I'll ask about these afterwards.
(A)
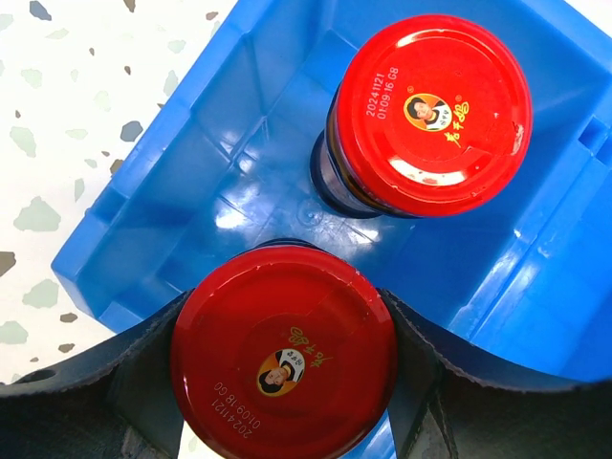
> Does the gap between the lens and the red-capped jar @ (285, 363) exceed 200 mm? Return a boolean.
False
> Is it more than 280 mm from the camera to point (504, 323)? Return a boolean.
False
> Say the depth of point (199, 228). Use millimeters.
246
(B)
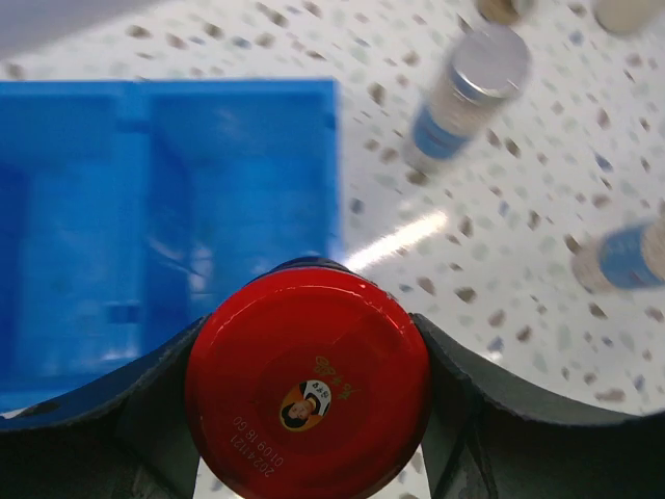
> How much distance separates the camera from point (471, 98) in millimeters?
277
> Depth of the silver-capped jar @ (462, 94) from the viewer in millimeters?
278
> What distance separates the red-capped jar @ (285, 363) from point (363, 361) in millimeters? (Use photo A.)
25
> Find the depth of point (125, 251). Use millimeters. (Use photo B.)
276
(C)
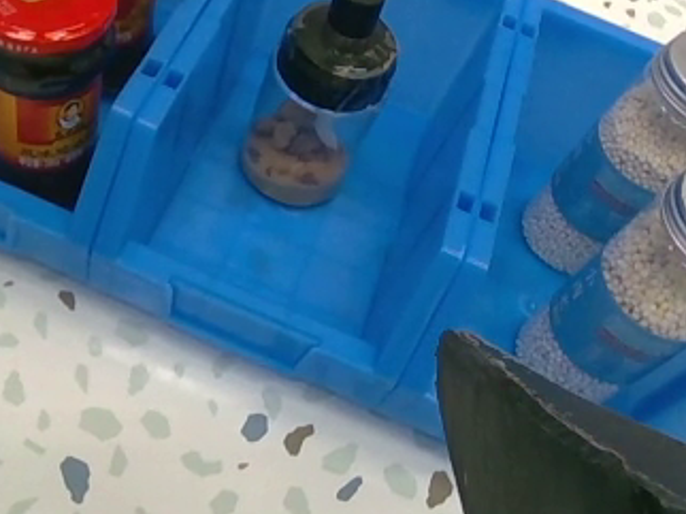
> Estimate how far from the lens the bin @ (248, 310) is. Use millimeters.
382
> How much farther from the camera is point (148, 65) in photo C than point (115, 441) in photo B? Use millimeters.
294
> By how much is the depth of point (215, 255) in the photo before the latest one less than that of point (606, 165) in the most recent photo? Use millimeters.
75
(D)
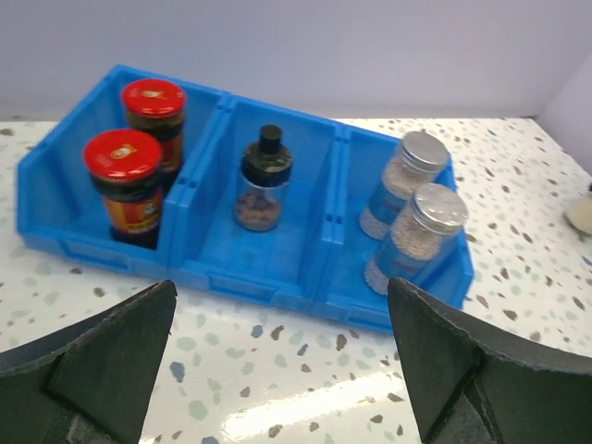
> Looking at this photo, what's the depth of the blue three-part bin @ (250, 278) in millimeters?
373
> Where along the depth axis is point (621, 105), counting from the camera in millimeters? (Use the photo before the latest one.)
447
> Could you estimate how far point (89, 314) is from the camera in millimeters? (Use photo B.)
359
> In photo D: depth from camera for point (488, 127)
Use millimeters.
788
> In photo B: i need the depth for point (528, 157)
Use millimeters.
422
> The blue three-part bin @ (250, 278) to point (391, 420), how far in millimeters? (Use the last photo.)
205
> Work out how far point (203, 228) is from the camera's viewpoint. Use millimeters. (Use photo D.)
428
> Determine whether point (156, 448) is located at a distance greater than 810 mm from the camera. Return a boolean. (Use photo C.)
False
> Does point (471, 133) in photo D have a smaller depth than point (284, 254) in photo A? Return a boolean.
False
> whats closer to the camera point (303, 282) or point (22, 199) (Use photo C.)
point (22, 199)
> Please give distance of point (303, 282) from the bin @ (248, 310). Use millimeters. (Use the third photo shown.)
80
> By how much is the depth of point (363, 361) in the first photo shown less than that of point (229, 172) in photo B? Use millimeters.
304
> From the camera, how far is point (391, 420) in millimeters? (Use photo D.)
367
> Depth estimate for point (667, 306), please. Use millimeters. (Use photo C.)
386
